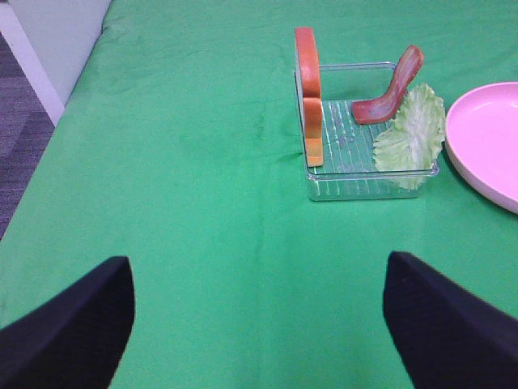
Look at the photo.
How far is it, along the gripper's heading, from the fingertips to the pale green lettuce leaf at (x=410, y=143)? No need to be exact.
Looks like 0.34 m.
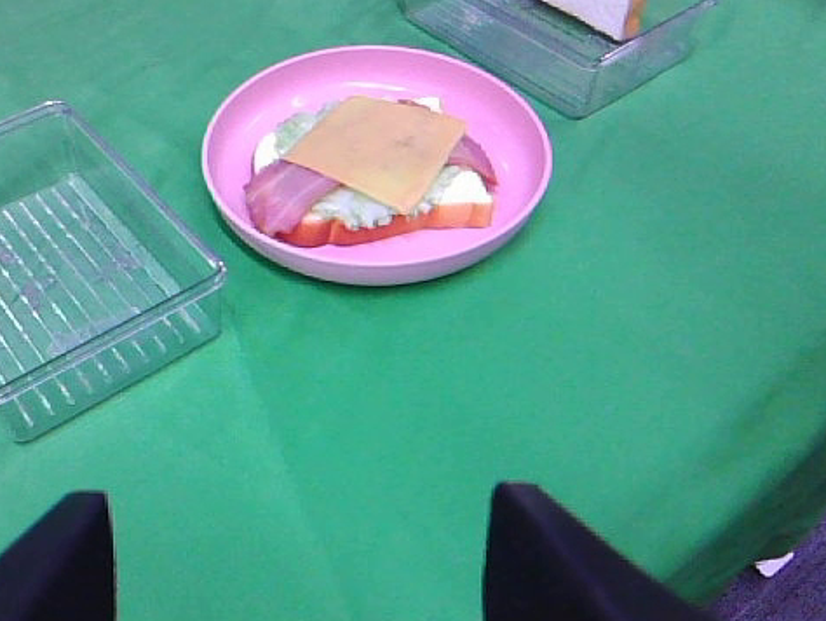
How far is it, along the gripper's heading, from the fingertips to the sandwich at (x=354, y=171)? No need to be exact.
Looks like 0.40 m.
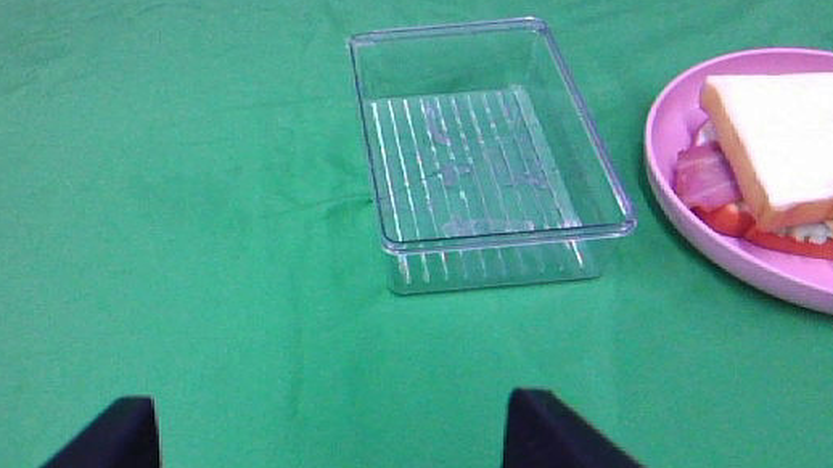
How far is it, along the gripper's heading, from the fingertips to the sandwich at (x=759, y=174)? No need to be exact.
Looks like 0.31 m.
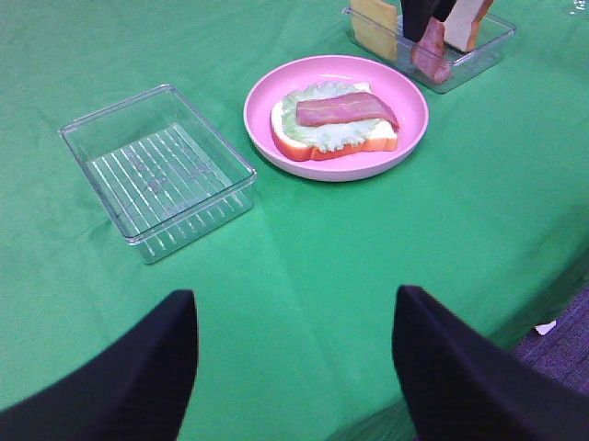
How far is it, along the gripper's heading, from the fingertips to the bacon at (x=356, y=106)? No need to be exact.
Looks like 0.42 m.
